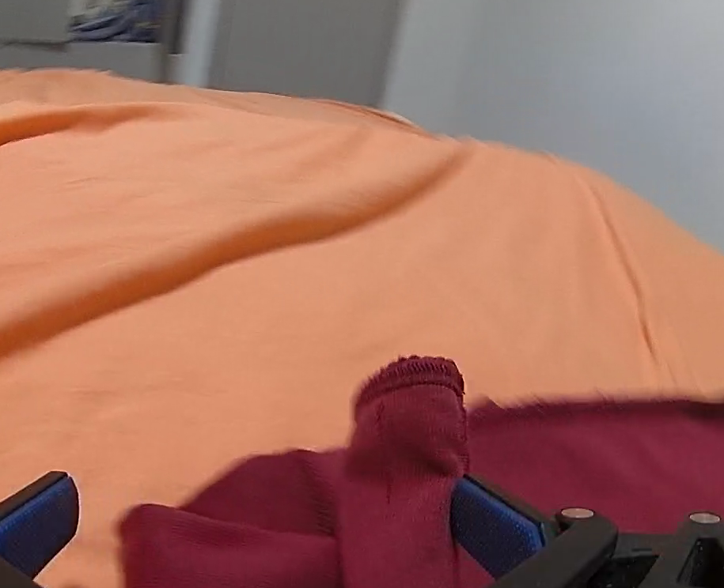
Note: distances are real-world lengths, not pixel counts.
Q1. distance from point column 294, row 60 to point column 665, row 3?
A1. The distance of point column 294, row 60 from point column 665, row 3 is about 1.65 m.

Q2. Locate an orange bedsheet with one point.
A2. column 102, row 263

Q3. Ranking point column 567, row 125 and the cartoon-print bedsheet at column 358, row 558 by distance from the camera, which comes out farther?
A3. I can't tell, because I don't see any cartoon-print bedsheet.

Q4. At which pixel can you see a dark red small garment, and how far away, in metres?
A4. column 615, row 500, 0.19 m

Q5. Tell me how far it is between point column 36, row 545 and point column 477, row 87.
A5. Straight-line distance, point column 36, row 545 to point column 477, row 87: 2.87 m.

